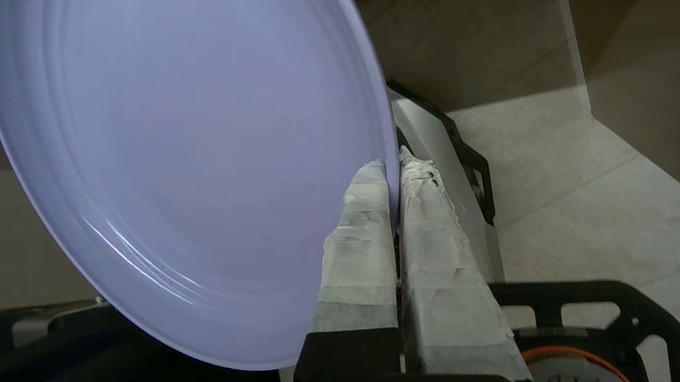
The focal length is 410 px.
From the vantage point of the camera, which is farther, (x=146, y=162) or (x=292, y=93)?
(x=146, y=162)

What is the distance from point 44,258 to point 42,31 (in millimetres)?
1093

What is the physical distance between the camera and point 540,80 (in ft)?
3.211

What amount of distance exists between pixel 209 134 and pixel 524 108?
998 mm

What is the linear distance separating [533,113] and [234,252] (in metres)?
1.001

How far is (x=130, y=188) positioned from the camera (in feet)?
0.663

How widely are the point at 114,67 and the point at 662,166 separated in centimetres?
68.9

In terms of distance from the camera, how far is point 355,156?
5.89 inches

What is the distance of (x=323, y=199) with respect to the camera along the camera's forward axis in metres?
0.164

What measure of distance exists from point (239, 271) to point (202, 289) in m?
0.022

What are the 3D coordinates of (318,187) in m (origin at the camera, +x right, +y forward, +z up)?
(-0.009, 0.163, 0.001)

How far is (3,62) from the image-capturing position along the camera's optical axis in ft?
0.593

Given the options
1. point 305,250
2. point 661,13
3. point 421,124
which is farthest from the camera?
point 421,124

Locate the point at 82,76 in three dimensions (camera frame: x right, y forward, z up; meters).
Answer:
(-0.114, 0.188, 0.051)

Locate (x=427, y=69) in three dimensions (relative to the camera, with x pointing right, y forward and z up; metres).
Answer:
(0.224, 1.053, 0.313)

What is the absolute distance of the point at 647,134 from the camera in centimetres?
59.8

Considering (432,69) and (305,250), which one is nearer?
(305,250)

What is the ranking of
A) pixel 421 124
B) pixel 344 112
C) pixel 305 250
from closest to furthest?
pixel 344 112 < pixel 305 250 < pixel 421 124

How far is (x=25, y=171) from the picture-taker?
200 millimetres

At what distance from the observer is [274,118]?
6.40 inches

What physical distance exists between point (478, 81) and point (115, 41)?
979 mm

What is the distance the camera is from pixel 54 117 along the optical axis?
0.646ft

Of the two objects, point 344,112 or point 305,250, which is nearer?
point 344,112
